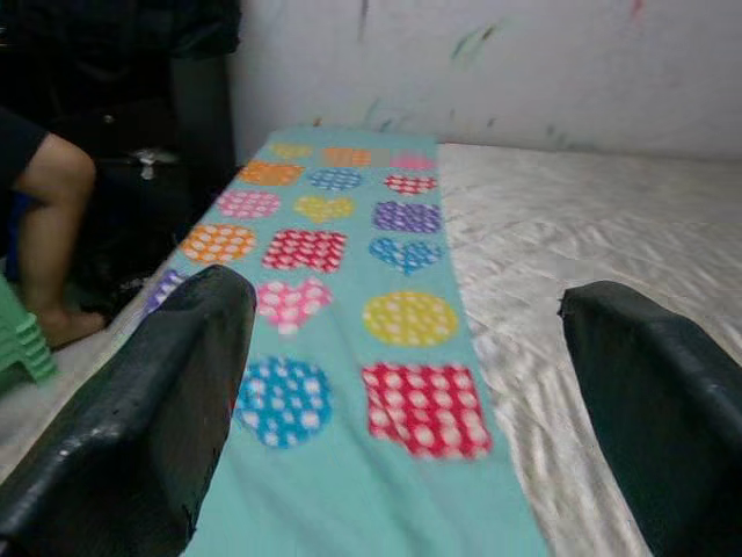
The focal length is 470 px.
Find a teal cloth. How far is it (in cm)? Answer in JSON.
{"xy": [346, 492], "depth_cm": 42.0}
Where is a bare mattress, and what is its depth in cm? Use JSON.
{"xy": [542, 223], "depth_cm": 95.2}
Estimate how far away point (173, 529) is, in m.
0.067
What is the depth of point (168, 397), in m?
0.061
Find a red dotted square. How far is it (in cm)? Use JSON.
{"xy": [423, 406], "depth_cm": 51.4}
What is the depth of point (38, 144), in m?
0.902
